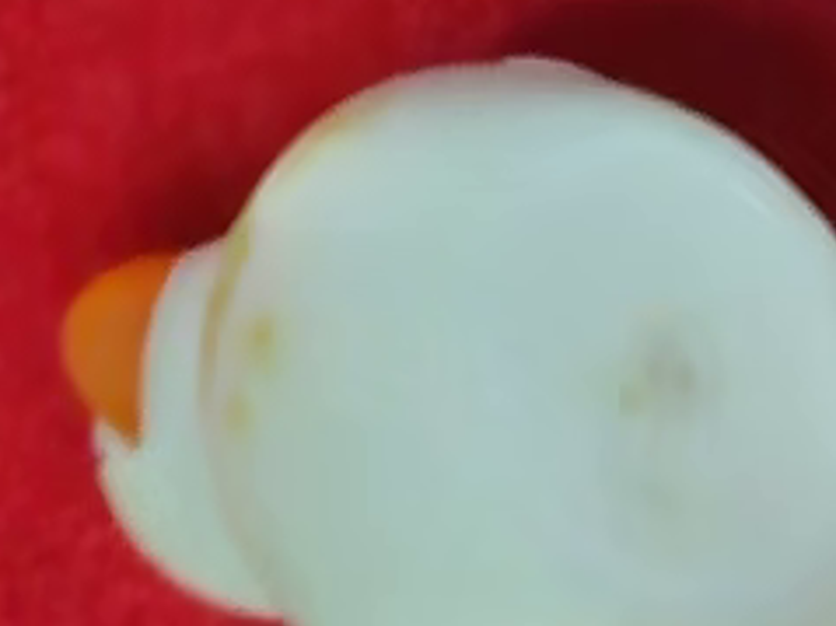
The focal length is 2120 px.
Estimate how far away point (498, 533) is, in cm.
11.9
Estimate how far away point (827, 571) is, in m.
0.127
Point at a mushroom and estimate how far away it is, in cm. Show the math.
Pixel: (547, 431)
Edges: (281, 613), (823, 217)
Size in the image = sqrt((823 - 281)^2 + (613 - 217)^2) = 671 px
Real size ≈ 4.1 cm
Depth = focal length * real size / size in the image = 2120 * 4.1 / 671 = 13.0 cm
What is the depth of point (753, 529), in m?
0.123
